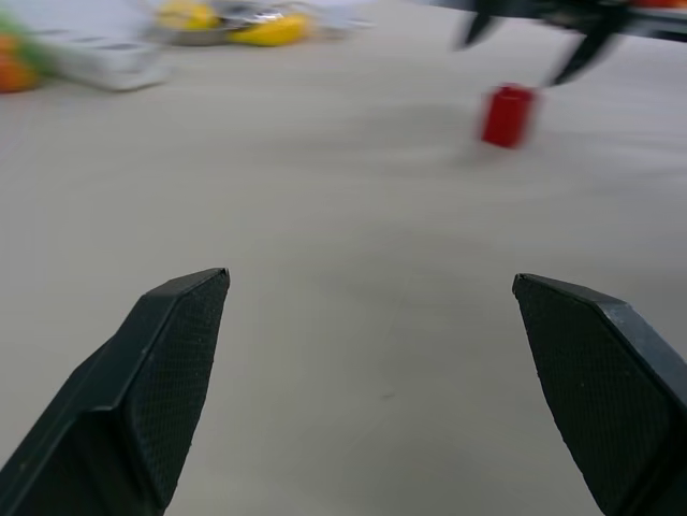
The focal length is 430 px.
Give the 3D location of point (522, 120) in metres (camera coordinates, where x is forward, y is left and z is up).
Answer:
(0.325, -0.138, 0.107)

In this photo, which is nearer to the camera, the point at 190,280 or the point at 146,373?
the point at 146,373

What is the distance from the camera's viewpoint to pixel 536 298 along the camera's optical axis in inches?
3.70

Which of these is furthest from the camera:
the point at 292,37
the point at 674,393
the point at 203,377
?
the point at 292,37

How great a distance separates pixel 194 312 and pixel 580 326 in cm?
7.1

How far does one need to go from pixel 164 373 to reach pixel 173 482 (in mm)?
20

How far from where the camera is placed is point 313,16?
0.612 meters

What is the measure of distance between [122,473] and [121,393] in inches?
0.53

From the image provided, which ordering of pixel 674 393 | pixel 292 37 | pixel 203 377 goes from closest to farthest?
pixel 674 393 < pixel 203 377 < pixel 292 37

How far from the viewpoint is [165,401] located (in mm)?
66

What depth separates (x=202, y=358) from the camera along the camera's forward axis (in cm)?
8.3

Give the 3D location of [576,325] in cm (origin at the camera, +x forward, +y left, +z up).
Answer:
(7.7, -4.3, -1.2)

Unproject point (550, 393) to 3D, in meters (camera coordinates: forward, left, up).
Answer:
(0.085, -0.042, -0.027)

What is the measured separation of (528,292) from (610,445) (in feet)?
0.126

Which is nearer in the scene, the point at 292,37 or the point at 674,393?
the point at 674,393

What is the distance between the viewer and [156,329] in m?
0.066

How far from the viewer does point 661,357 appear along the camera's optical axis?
0.063 metres

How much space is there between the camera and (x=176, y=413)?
0.228 feet

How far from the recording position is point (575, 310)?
0.254ft

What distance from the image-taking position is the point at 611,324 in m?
0.069

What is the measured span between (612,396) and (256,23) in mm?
643
